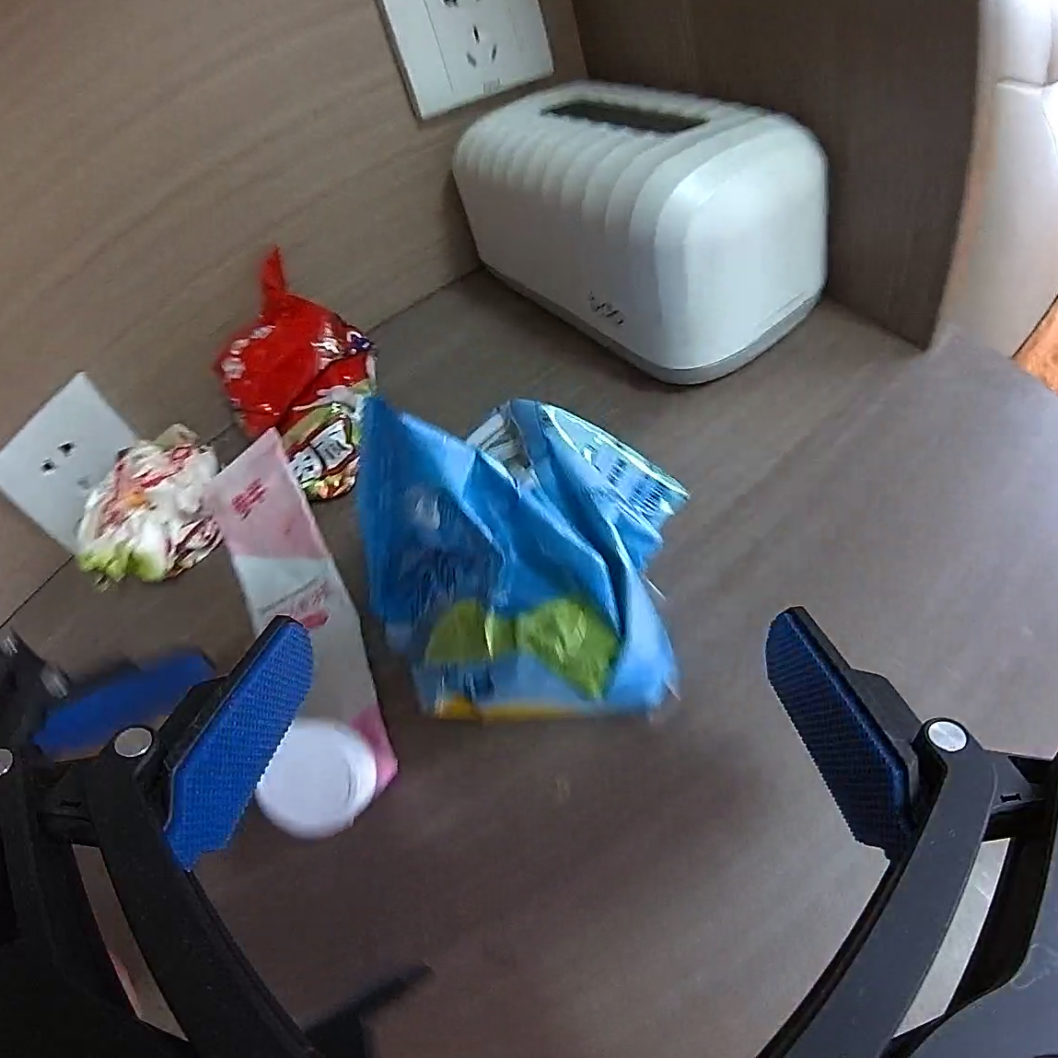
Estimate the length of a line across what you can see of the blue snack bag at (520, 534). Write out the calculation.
Actual size ≈ 8.1 cm
Edge pixels: (517, 717), (523, 401)
Apparent size = √((523 − 517)² + (717 − 401)²) = 316 px
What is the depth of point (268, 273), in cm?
23.9
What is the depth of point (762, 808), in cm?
12.8
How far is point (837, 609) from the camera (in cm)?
15.9
